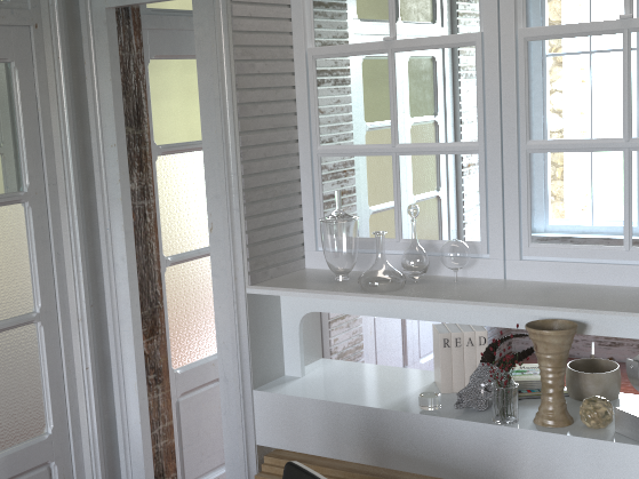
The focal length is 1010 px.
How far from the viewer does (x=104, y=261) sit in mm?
3557

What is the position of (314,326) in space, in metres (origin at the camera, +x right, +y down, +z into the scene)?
(-0.02, 0.31, 3.62)

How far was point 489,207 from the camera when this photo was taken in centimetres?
313

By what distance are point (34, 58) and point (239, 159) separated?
793 millimetres

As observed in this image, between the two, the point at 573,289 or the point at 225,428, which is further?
the point at 225,428

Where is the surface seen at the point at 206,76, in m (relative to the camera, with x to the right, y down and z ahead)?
(-0.36, -0.52, 3.22)

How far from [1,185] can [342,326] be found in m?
2.16

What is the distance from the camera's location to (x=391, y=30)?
127 inches

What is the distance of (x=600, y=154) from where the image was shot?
2952 mm

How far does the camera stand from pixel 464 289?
3.01 m

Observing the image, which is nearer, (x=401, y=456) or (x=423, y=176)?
(x=401, y=456)

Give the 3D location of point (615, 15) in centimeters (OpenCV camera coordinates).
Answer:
(82, -62, 288)

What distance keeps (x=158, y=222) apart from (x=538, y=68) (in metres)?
1.61

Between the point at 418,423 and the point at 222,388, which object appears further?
the point at 222,388

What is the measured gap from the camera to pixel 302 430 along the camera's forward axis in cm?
323

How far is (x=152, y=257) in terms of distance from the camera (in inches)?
146

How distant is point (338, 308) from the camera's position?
3312 mm

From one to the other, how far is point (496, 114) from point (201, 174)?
1.48 m

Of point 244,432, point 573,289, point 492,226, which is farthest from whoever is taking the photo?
point 244,432

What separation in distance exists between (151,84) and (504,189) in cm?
150

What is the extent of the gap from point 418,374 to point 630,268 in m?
0.82

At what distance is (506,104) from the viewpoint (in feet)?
10.0

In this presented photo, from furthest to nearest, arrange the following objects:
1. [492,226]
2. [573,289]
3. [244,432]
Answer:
1. [244,432]
2. [492,226]
3. [573,289]
